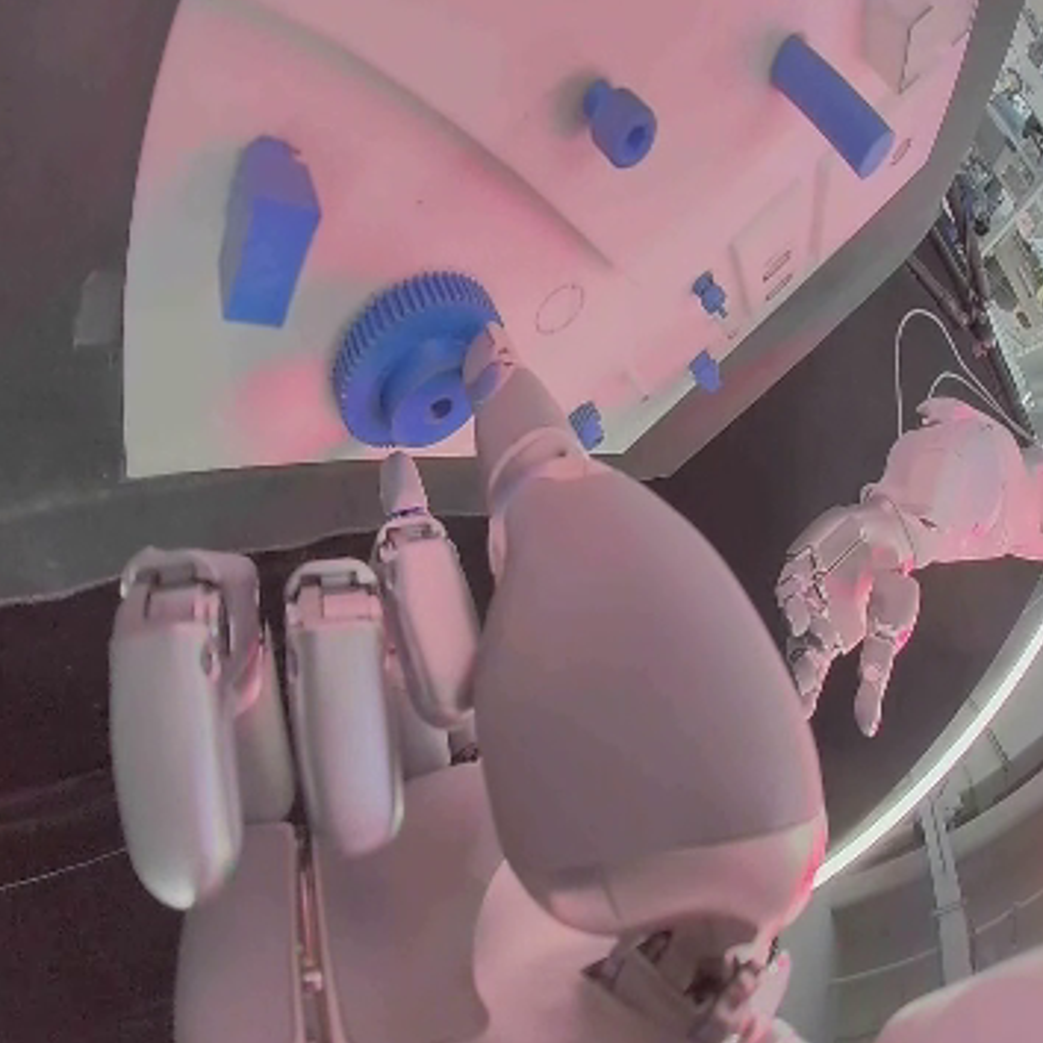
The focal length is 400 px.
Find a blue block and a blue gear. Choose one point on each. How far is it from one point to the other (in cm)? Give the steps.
Blue block: pixel (272, 213), depth ≈ 4.9 cm
Blue gear: pixel (396, 375), depth ≈ 11.5 cm
Gap in the image plane ≈ 0.4 cm
Depth gap = 11.5 − 4.9 = 6.6 cm
Distance = √(gap in the image plane² + depth gap²) = √(0.4² + 6.6²) = 6.6 cm
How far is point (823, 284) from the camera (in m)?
0.313
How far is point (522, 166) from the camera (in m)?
0.081
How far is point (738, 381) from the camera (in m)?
0.451
